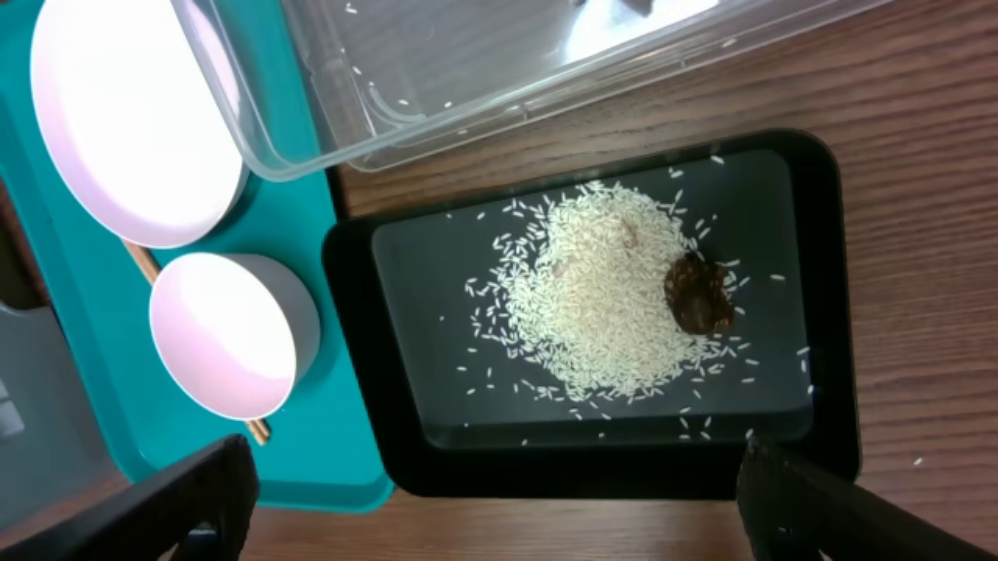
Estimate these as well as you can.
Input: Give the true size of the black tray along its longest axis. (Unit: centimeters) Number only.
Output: 27.3
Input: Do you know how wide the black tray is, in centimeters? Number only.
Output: 19.0
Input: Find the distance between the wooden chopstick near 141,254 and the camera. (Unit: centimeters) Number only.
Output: 39.6
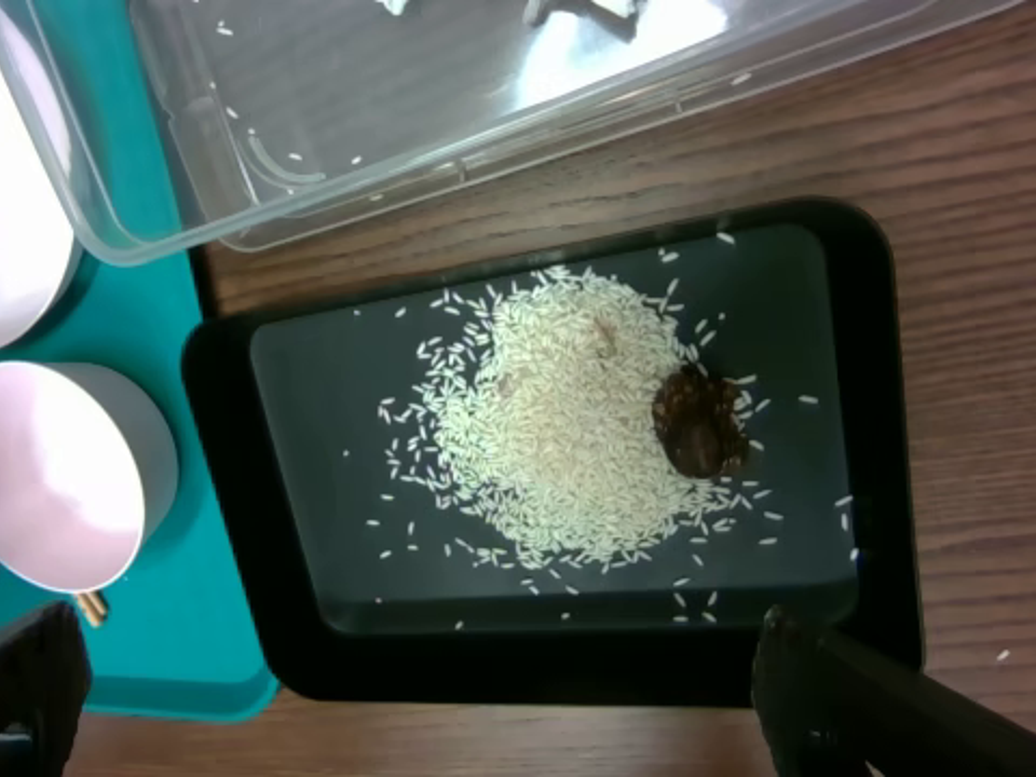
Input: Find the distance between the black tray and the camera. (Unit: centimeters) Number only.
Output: 33.1
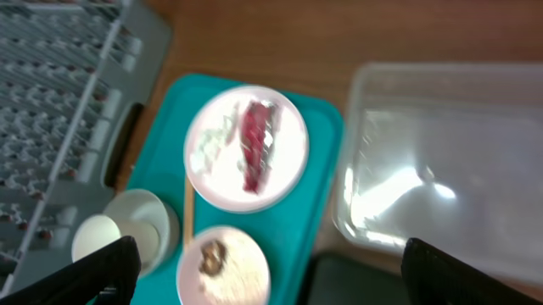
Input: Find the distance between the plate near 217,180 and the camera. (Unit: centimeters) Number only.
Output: 41.1
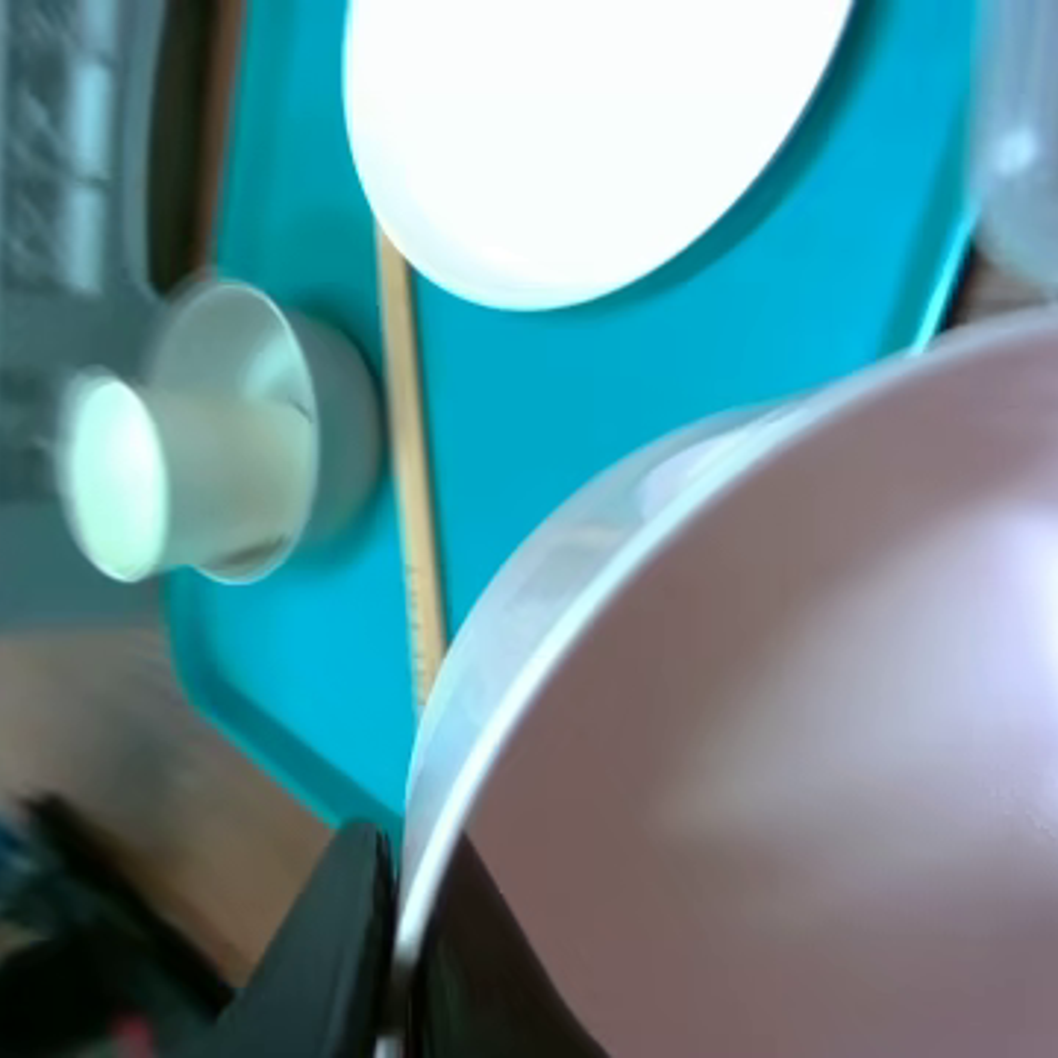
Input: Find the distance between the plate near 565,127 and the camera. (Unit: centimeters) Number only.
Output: 30.8
